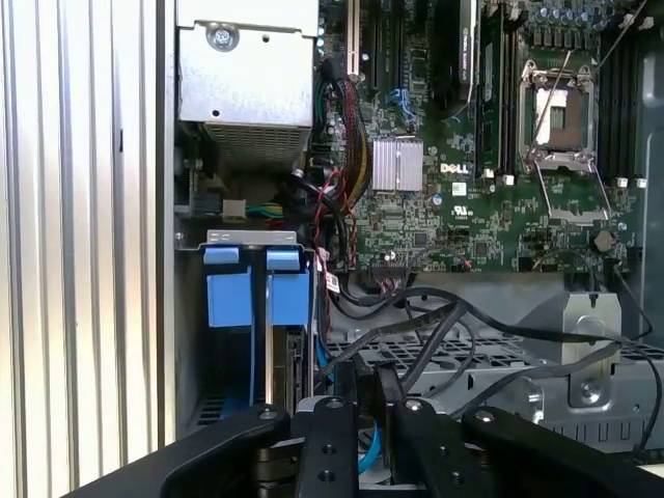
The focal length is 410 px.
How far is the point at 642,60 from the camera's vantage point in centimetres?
38.6

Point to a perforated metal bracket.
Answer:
(581, 354)

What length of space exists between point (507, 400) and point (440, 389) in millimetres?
43

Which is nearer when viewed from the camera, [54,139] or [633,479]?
[633,479]

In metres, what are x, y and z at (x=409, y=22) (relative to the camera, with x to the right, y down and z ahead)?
(0.067, -0.200, 0.351)

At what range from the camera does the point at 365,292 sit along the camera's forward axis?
0.359m

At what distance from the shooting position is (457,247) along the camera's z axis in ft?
1.204

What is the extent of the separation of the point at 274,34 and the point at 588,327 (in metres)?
0.286

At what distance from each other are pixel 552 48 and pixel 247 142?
0.312 m

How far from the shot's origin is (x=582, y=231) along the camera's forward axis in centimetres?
38.9

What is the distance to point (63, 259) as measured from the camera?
13.21 inches

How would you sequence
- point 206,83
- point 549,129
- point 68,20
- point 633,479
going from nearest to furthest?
point 633,479
point 206,83
point 68,20
point 549,129

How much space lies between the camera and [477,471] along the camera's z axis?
76 mm

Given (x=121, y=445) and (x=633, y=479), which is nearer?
(x=633, y=479)

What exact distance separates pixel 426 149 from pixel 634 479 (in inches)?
12.38

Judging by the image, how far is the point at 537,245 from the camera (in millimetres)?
379

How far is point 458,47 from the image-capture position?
291 mm

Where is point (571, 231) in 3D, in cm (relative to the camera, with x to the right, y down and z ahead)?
(22.7, -2.1, 38.6)
